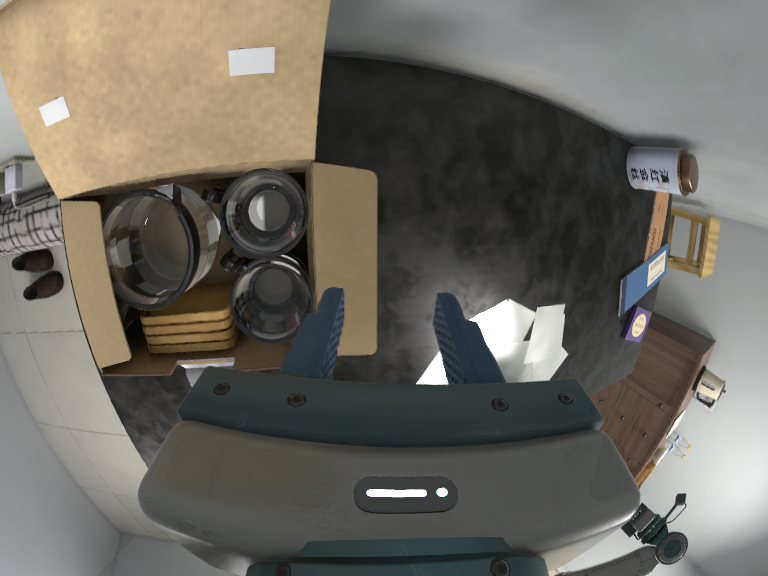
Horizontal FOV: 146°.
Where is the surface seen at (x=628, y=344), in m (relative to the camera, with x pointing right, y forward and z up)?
(0.646, 0.605, -0.149)

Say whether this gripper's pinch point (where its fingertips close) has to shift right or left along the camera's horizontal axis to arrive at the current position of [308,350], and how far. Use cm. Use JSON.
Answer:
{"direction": "left", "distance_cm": 3.0}

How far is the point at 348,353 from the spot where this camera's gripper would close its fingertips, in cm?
7.2

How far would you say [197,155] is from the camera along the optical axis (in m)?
0.15

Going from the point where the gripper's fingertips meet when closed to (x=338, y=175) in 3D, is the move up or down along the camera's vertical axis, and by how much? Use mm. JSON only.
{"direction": "up", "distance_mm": 81}

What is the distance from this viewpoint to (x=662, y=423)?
123.3 centimetres

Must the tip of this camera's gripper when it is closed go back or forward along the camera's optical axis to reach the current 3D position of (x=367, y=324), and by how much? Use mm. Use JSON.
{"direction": "forward", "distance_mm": 43}

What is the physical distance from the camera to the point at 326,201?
0.19 m

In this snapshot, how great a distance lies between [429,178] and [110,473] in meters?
2.24

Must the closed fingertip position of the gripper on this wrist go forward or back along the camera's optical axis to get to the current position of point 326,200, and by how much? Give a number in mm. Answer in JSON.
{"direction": "forward", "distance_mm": 22}

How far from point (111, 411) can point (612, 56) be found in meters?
1.94

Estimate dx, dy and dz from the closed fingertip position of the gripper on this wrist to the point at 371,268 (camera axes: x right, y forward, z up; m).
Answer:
(-0.011, 0.029, 0.022)

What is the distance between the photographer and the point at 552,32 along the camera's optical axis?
16.9 centimetres

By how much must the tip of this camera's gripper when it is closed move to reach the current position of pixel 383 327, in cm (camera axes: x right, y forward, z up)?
(-0.4, 20.7, -3.9)

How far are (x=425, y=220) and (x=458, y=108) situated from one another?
5.77 inches

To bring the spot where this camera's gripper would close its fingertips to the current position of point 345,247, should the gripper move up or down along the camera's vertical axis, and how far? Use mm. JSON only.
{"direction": "up", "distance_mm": 36}

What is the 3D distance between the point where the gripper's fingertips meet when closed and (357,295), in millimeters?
43

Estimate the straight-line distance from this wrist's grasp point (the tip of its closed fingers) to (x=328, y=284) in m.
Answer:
0.06

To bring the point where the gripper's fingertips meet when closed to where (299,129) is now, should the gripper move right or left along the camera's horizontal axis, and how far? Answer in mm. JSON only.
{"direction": "left", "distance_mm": 53}

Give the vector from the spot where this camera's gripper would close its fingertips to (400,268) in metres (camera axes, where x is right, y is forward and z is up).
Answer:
(0.016, 0.190, 0.033)
